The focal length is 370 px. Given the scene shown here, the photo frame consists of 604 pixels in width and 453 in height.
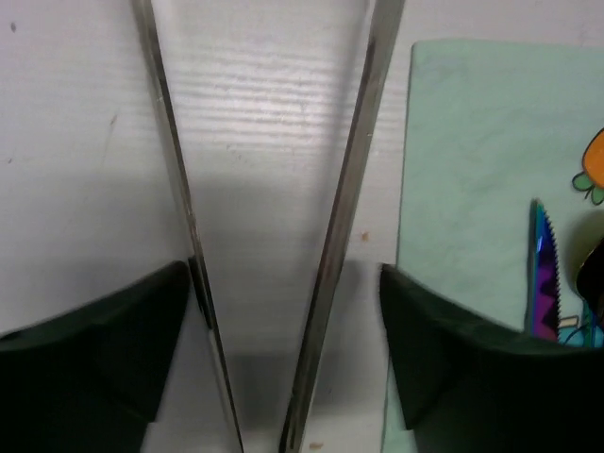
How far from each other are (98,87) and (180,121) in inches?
1.22

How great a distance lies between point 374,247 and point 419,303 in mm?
68

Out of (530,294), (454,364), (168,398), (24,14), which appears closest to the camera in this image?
(454,364)

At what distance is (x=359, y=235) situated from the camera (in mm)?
163

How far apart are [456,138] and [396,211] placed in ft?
0.14

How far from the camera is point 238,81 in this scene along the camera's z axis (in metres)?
0.14

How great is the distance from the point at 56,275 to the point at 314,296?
105 mm

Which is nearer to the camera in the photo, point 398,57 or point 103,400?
point 103,400

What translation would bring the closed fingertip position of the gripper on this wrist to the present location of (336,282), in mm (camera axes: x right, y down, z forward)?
(24, 7, 15)

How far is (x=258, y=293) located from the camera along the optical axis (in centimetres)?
15.9

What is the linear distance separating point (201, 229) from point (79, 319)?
2.65 inches

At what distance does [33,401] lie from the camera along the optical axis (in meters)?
0.06

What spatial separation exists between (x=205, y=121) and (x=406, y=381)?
0.12 metres

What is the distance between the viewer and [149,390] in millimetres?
109

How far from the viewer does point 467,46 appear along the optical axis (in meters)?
0.16

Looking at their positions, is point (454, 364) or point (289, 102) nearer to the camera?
point (454, 364)

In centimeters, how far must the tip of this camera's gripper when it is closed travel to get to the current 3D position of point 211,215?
3.6

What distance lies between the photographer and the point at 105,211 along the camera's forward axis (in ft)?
0.47

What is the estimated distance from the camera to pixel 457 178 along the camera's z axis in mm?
167

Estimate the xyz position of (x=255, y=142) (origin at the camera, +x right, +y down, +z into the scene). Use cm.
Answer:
(-1.6, -3.5, 14.8)

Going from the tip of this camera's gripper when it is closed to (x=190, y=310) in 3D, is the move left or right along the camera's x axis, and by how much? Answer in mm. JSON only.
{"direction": "left", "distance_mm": 39}

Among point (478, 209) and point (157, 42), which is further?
point (478, 209)

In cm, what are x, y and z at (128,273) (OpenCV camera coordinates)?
(-6.6, 1.7, 14.8)

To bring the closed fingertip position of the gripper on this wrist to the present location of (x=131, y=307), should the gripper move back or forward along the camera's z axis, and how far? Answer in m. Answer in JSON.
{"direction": "back", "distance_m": 0.052}

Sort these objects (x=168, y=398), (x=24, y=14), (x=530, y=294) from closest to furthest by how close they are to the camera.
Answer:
(x=24, y=14), (x=168, y=398), (x=530, y=294)

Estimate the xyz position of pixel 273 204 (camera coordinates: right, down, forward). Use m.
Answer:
(-0.009, -0.011, 0.153)

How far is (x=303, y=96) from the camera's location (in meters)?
0.15
